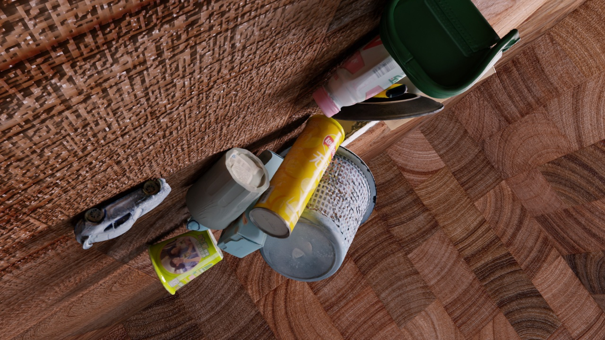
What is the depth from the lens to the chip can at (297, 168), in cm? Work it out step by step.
Edge pixels: (335, 119), (264, 232)
Actual size across the line of sight ≈ 21.3 cm
Apparent size = sqrt((335 - 264)^2 + (232 - 119)^2) = 133 px
Focal length ≈ 430 px
Depth = focal length * actual size / apparent size = 430 * 21.3 / 133 = 68.9 cm
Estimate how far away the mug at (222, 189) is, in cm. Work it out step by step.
Edge pixels: (187, 229), (259, 158)
Actual size across the line of sight ≈ 15.2 cm
Apparent size = sqrt((259 - 187)^2 + (229 - 158)^2) = 101 px
Depth = focal length * actual size / apparent size = 430 * 15.2 / 101 = 64.7 cm
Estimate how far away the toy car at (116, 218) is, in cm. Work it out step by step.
Edge pixels: (75, 237), (171, 190)
Actual size across the line of sight ≈ 12.8 cm
Apparent size = sqrt((171 - 75)^2 + (237 - 190)^2) = 107 px
Depth = focal length * actual size / apparent size = 430 * 12.8 / 107 = 51.4 cm
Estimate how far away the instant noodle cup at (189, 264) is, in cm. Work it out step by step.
Edge pixels: (155, 271), (216, 242)
Actual size across the line of sight ≈ 13.8 cm
Apparent size = sqrt((216 - 155)^2 + (271 - 242)^2) = 68 px
Depth = focal length * actual size / apparent size = 430 * 13.8 / 68 = 87.3 cm
